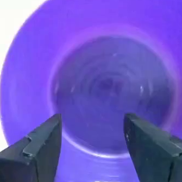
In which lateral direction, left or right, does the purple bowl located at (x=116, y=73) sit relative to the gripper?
Right.

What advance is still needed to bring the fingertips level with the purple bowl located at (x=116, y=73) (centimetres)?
Around 3.2 centimetres.

